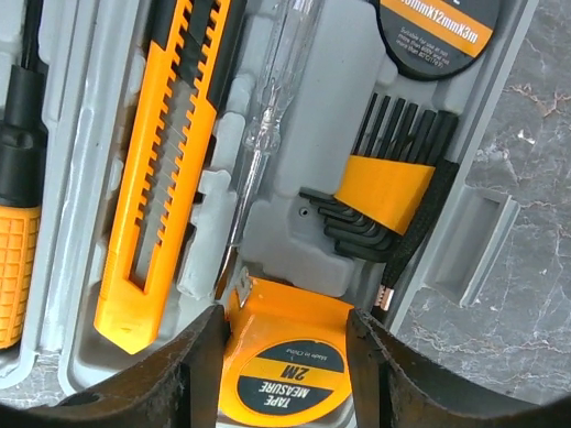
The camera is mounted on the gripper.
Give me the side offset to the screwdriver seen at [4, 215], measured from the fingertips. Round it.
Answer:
3 in left
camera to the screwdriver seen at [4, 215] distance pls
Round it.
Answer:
5 in
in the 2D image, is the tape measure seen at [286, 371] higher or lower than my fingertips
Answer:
lower
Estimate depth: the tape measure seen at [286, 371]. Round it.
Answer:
6 in
